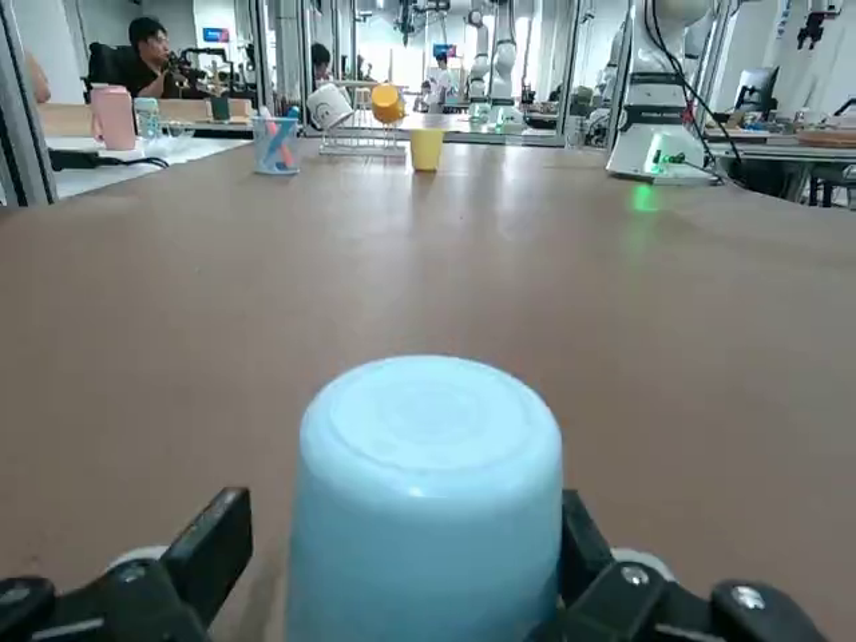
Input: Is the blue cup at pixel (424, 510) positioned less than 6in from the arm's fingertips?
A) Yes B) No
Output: A)
